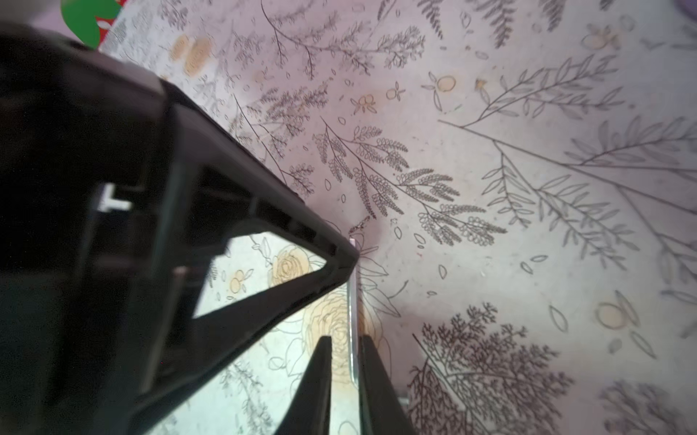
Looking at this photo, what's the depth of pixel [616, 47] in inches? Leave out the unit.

3.8

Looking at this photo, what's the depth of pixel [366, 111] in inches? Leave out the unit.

5.4

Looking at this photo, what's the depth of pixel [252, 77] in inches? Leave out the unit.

7.4

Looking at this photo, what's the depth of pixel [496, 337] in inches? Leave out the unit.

3.6

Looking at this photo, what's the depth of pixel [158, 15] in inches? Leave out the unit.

11.3

